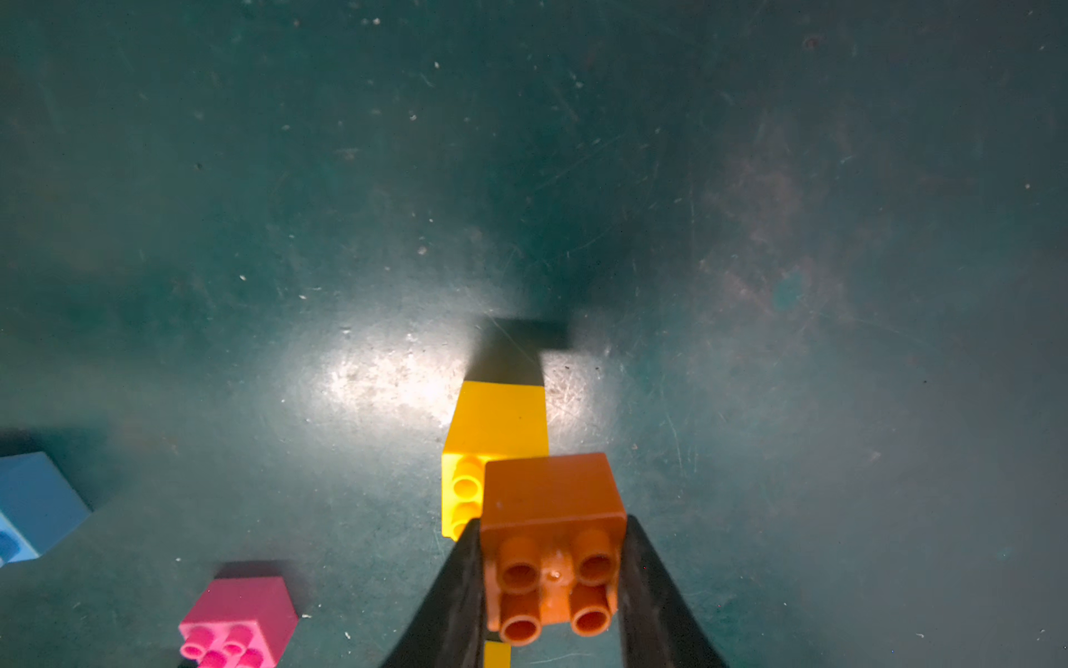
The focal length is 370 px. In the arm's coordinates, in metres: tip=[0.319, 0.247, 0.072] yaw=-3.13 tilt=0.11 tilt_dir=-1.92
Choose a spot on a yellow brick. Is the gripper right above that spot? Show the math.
Yellow brick: at (498, 427)
Spot straight below the gripper: (541, 543)
Gap right in the picture ≈ -0.013 m
Gap up in the picture ≈ 0.009 m
Picture right, in the arm's axes = (cos(yaw), sin(yaw)) = (cos(-3.13), sin(-3.13)) = (-1.000, -0.012)
Picture up, in the arm's axes = (-sin(yaw), cos(yaw)) = (0.012, -1.000)
Move = gap right × picture right + gap up × picture up = -0.013 × (-1.000, -0.012) + 0.009 × (0.012, -1.000) = (0.013, -0.009) m
Goal = tip + move = (0.319, 0.247) + (0.013, -0.009) = (0.332, 0.238) m
Length of the move = √(0.013² + (-0.009)²) = 0.016 m
Lined up (within 0.02 m)? 0.016 < 0.02, so yes
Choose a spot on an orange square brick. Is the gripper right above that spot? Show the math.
Orange square brick: at (554, 516)
Spot straight below the gripper: (541, 543)
Gap right in the picture ≈ 0.001 m
Gap up in the picture ≈ 0.022 m
Picture right, in the arm's axes = (cos(yaw), sin(yaw)) = (cos(-3.13), sin(-3.13)) = (-1.000, -0.012)
Picture up, in the arm's axes = (-sin(yaw), cos(yaw)) = (0.012, -1.000)
Move = gap right × picture right + gap up × picture up = 0.001 × (-1.000, -0.012) + 0.022 × (0.012, -1.000) = (-0.001, -0.022) m
Goal = tip + move = (0.319, 0.247) + (-0.001, -0.022) = (0.318, 0.225) m
Length of the move = √((-0.001)² + (-0.022)²) = 0.022 m
Lined up (within 0.02 m)? 0.022 ≥ 0.02, so no
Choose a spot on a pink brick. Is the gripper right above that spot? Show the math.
Pink brick: at (239, 627)
Spot straight below the gripper: (541, 543)
Gap right in the picture ≈ -0.129 m
Gap up in the picture ≈ -0.090 m
Picture right, in the arm's axes = (cos(yaw), sin(yaw)) = (cos(-3.13), sin(-3.13)) = (-1.000, -0.012)
Picture up, in the arm's axes = (-sin(yaw), cos(yaw)) = (0.012, -1.000)
Move = gap right × picture right + gap up × picture up = -0.129 × (-1.000, -0.012) + (-0.090) × (0.012, -1.000) = (0.128, 0.092) m
Goal = tip + move = (0.319, 0.247) + (0.128, 0.092) = (0.447, 0.339) m
Length of the move = √(0.128² + 0.092²) = 0.158 m
Lined up (within 0.02 m)? 0.158 ≥ 0.02, so no
